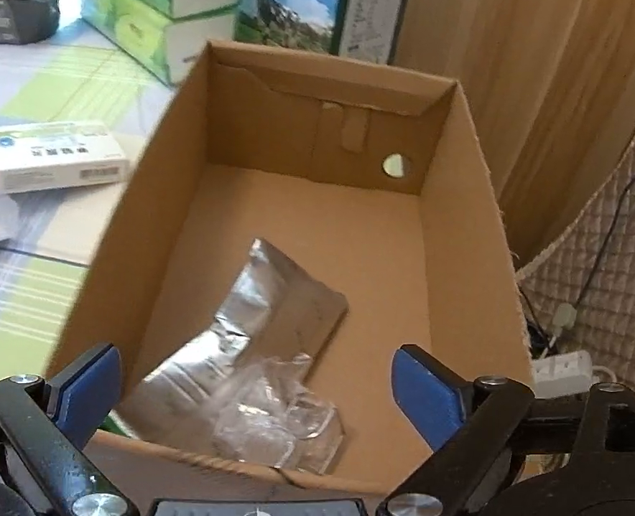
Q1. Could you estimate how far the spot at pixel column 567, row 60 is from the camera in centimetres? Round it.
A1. around 71 cm

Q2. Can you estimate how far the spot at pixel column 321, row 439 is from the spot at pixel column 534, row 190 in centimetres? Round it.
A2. around 74 cm

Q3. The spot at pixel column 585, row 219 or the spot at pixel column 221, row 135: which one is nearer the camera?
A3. the spot at pixel column 221, row 135

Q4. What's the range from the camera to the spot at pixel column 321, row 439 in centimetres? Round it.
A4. around 30 cm

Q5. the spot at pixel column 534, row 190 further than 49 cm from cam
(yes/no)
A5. yes

